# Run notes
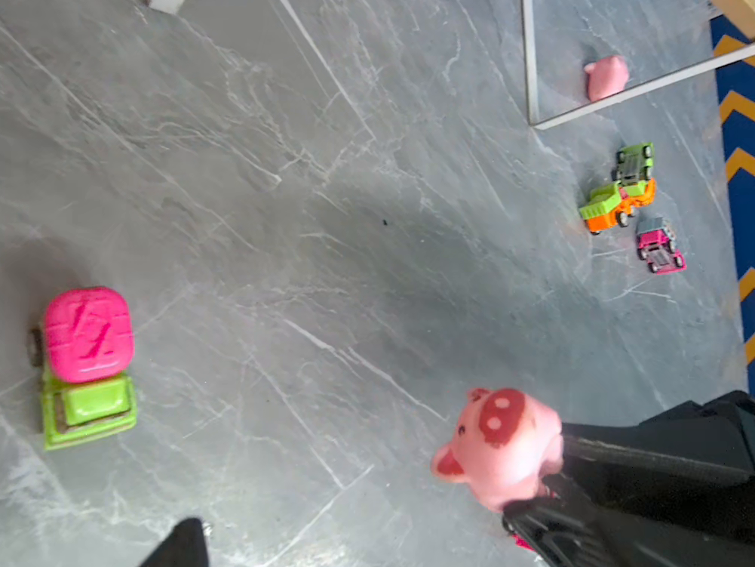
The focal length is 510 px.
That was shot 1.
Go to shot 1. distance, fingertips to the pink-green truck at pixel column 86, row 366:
0.126 m
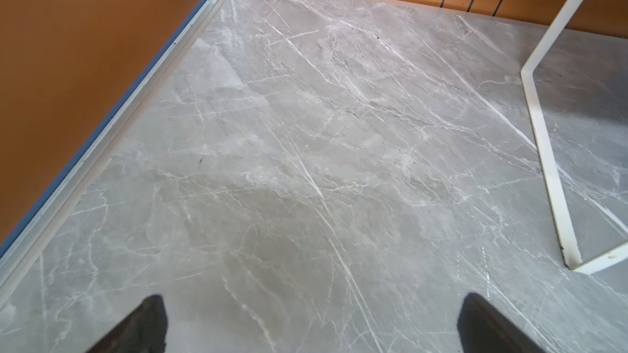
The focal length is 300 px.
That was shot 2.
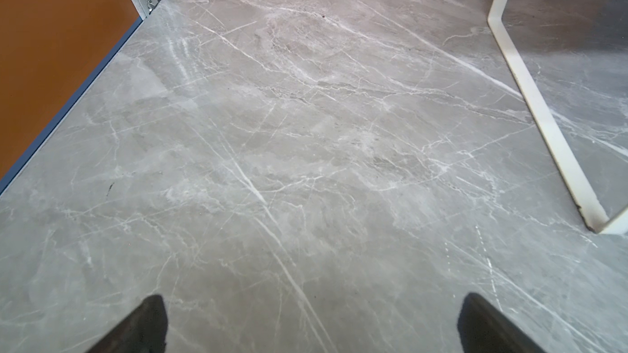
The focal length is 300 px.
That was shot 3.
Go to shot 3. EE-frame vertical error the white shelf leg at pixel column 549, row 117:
up by 0.005 m
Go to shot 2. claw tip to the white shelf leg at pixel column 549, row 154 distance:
0.279 m
